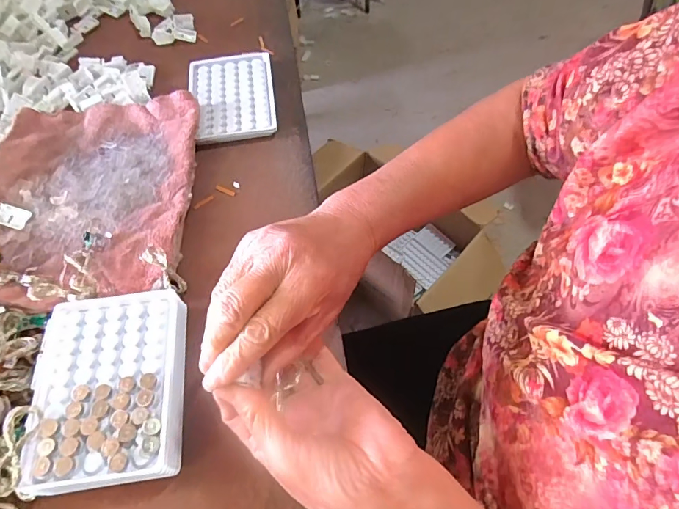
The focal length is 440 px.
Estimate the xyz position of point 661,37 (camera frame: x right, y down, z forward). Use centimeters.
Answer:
(17.5, -11.8, 24.1)

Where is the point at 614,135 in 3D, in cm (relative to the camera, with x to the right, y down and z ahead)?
(15.4, -6.7, 24.8)

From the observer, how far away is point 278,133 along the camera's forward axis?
46.8 centimetres

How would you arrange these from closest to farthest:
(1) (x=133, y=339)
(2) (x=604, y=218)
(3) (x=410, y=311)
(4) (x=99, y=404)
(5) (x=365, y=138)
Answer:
(2) (x=604, y=218)
(4) (x=99, y=404)
(1) (x=133, y=339)
(3) (x=410, y=311)
(5) (x=365, y=138)

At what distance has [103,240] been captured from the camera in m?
0.39

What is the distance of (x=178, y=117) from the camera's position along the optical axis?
0.46m

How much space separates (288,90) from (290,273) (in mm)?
335

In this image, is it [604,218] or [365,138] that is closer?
[604,218]

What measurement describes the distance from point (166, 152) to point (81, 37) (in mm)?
283

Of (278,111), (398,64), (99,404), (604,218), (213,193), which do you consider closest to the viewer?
(604,218)

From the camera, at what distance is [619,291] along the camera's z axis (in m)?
0.22

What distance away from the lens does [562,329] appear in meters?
0.25

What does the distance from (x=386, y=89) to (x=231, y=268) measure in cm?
147.2

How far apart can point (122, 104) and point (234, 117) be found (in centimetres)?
13.5

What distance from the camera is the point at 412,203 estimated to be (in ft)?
1.05

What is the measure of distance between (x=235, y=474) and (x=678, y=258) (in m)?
0.29

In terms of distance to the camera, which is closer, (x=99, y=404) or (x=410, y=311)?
(x=99, y=404)

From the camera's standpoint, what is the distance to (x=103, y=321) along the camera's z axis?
333 mm

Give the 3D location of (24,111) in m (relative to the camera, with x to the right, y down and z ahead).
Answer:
(-0.343, -0.156, 0.470)

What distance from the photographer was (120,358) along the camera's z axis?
319mm

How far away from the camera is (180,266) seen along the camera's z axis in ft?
1.27

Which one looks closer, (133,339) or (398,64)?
(133,339)

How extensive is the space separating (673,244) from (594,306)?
50 mm
